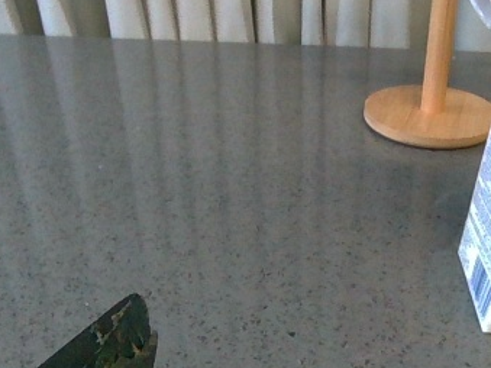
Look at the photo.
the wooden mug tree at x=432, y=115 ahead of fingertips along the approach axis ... 40 cm.
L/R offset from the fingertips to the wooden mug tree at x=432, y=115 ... 8 cm to the right.
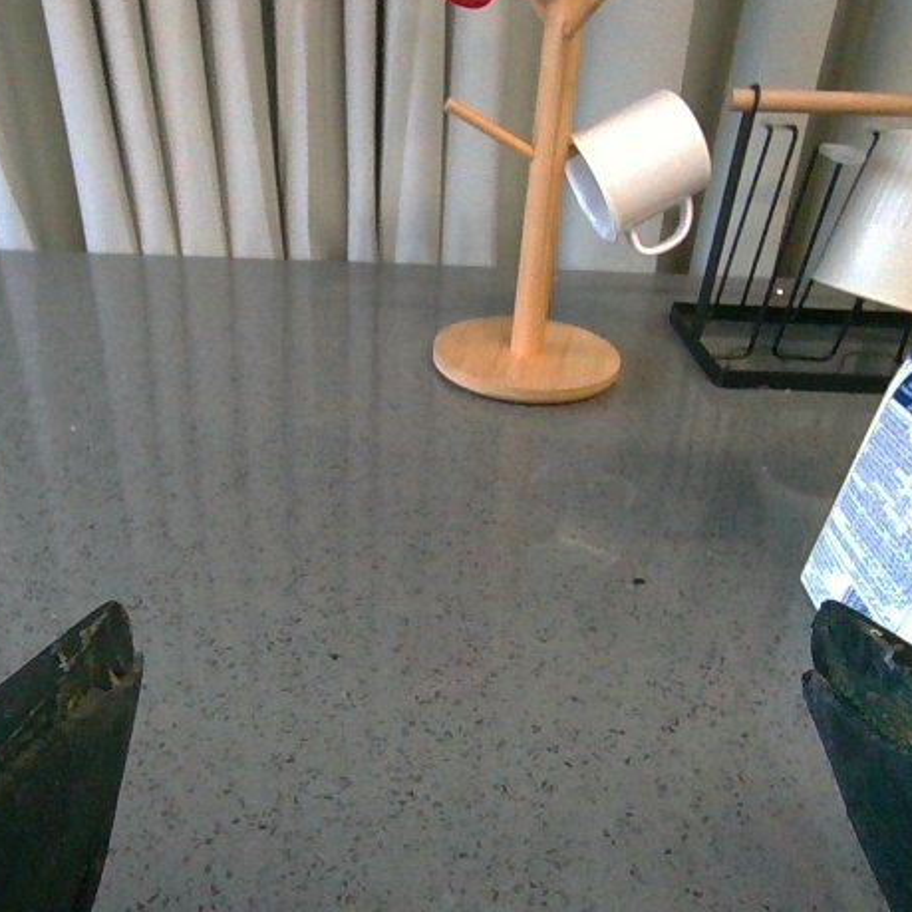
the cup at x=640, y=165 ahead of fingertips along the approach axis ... 39 cm.
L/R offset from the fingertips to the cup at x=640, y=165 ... 14 cm to the right.
